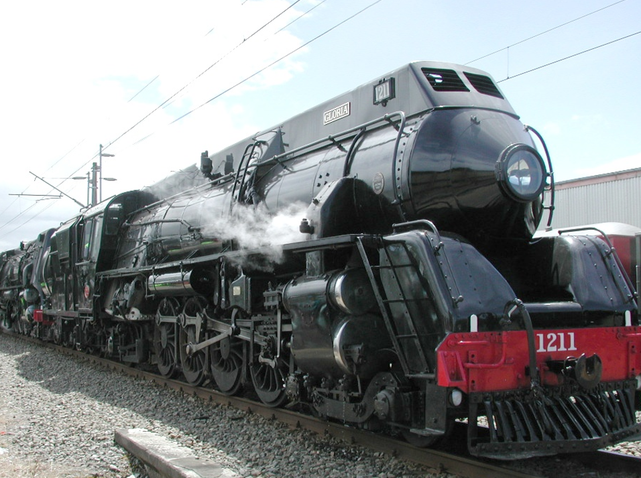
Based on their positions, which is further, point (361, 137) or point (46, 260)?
point (46, 260)

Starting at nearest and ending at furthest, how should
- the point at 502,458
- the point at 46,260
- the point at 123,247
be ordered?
the point at 502,458
the point at 123,247
the point at 46,260

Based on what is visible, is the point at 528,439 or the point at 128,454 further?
the point at 128,454

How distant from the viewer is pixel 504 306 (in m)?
4.61

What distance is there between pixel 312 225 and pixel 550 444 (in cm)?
264

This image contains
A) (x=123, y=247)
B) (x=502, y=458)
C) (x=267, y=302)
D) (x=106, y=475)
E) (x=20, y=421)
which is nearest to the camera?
(x=502, y=458)

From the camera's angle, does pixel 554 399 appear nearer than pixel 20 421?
Yes

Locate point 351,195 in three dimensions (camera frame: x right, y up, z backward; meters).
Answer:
(0.28, 0.41, -5.75)

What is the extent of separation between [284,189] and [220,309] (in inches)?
78.6

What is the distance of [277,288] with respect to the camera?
614cm

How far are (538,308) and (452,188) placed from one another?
48.3 inches

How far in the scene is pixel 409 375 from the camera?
4.62 meters

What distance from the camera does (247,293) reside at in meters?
6.65

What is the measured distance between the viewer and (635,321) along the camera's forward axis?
17.6 feet

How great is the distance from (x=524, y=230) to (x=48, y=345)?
576 inches

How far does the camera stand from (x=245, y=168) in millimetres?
7548

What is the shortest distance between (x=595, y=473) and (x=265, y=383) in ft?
12.2

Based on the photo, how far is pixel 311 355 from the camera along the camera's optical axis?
5.39 meters

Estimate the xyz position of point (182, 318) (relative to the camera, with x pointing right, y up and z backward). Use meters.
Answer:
(-1.90, -1.09, -8.45)

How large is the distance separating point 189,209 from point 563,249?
17.6 feet

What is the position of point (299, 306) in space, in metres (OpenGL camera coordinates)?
(-0.19, -0.60, -5.48)

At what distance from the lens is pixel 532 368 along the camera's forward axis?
14.9 feet

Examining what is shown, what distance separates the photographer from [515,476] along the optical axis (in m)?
4.25
